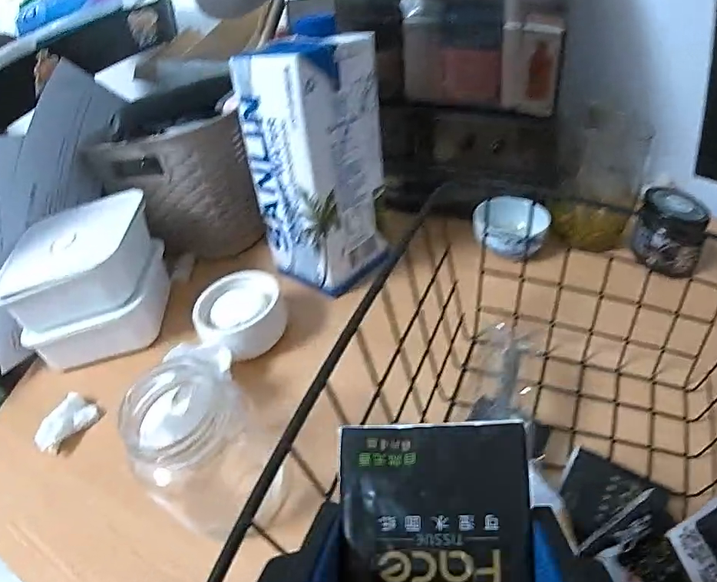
<question>Give the depth of the spot at (x=596, y=123) relative to the camera. Measure in centimetres.</question>
<answer>39.4 cm</answer>
<question>Which one is more distant from the lens: the counter seen at (x=77, y=508) or the spot at (x=547, y=567)?</question>
<answer>The counter seen at (x=77, y=508)</answer>
<question>Tell me the distance from the camera to the spot at (x=434, y=557). Measure in centimetres.</question>
<answer>9.2 cm</answer>
<question>Can you tell how far the spot at (x=560, y=573) is from the camera? Measure in centimetres.</question>
<answer>7.3 cm</answer>
